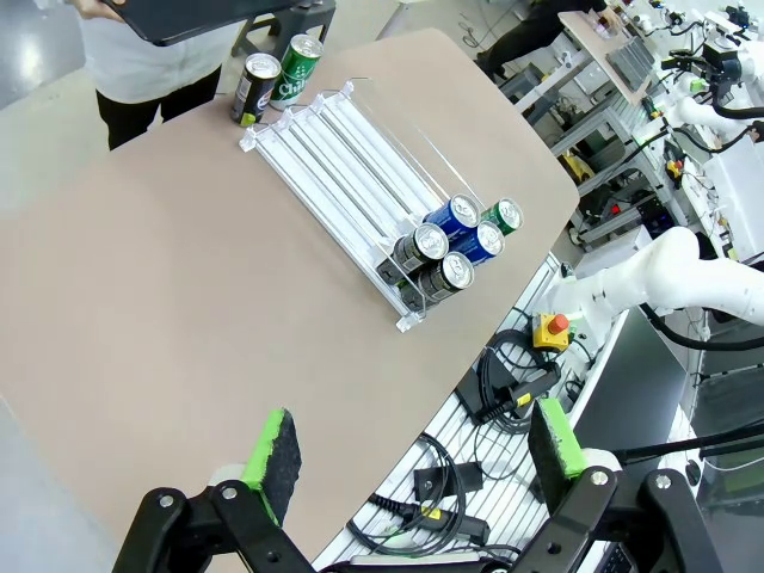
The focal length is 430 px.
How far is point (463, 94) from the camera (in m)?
0.924
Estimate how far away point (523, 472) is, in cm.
85.4
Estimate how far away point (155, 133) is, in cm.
54.3
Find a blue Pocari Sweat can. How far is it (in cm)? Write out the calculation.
Pixel: (457, 215)
Opposite edges: (445, 205), (464, 232)
Size in pixels = √((464 − 445)² + (232 − 205)²) = 33 px
Physical size ≈ 4.6 cm
Distance from the camera = focal length × physical size ÷ size in pixels = 430 × 4.6 ÷ 33 = 59.9 cm
